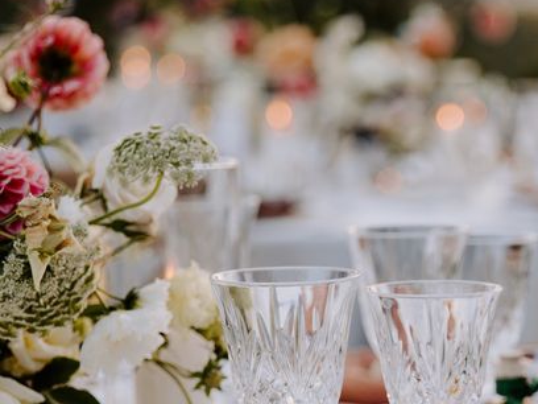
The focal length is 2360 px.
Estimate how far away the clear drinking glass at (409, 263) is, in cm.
167.4
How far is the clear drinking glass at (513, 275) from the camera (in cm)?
169.1
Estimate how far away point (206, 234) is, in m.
1.747
